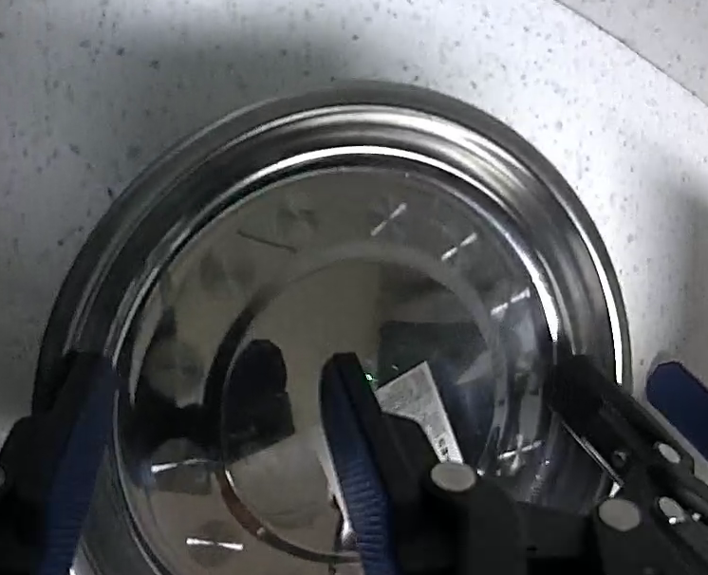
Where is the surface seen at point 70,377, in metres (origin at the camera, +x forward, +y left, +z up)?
(0.101, 0.053, -0.018)

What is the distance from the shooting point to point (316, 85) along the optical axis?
13.6 cm

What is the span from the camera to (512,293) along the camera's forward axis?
167 millimetres

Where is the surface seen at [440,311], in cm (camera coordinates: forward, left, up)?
(15.8, -2.4, -0.7)

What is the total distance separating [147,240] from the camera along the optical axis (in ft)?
0.393

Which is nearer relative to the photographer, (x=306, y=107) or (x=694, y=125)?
(x=306, y=107)

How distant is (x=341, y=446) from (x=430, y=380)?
50mm

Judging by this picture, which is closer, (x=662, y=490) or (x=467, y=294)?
(x=662, y=490)

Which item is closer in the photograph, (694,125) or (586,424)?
(586,424)

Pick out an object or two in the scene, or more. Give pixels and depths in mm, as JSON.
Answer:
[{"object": "steel bowl", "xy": [417, 259], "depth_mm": 155}]

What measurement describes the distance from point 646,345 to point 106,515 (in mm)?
184

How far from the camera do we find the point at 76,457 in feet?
0.282

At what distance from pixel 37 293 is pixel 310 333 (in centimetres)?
6.6

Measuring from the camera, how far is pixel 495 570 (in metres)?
0.068

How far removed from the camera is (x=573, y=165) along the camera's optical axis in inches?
7.31

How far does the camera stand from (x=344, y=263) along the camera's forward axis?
14.7 centimetres

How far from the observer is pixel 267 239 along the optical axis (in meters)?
0.138
